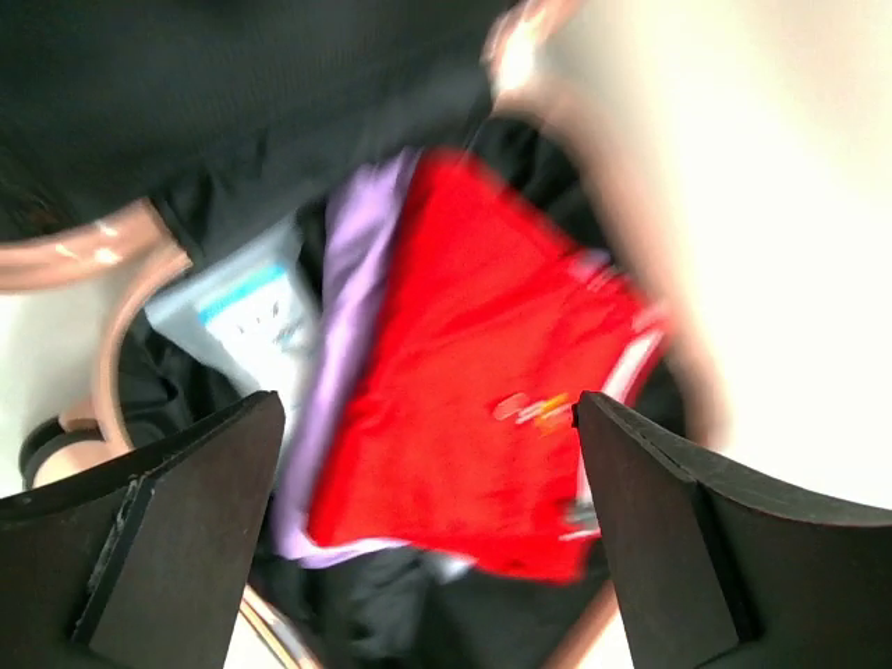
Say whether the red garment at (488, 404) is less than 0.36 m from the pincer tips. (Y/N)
Y
